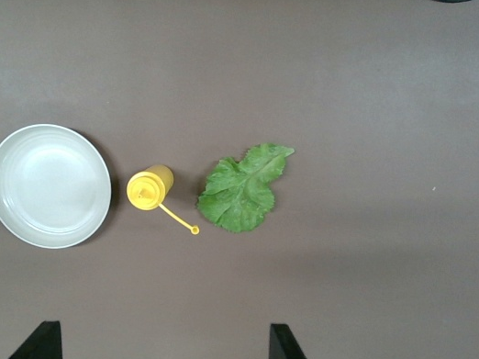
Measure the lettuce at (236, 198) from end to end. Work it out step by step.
True span: about 14.5 cm
Edges: (226, 230), (255, 145)
Apparent span = sqrt((255 - 226)^2 + (230 - 145)^2) = 90 px
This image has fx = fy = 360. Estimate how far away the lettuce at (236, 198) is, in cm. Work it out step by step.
Distance = focal length * true span / apparent span = 360 * 14.5 / 90 = 58.0 cm
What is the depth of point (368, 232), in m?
0.58
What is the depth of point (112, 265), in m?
0.61
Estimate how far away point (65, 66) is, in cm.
54.8
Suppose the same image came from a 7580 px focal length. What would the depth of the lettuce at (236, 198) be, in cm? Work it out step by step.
Distance = focal length * true span / apparent span = 7580 * 14.5 / 90 = 1221.2 cm
